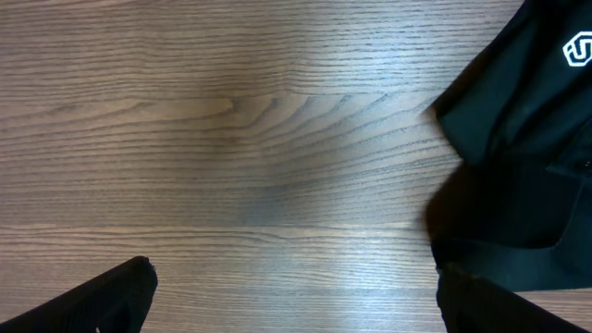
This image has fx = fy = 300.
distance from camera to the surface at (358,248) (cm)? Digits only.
29.3
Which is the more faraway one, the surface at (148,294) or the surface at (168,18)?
surface at (168,18)
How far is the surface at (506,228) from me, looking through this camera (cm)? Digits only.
23.0
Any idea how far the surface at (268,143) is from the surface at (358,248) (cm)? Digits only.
13.3
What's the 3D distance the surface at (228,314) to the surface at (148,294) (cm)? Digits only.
26.0
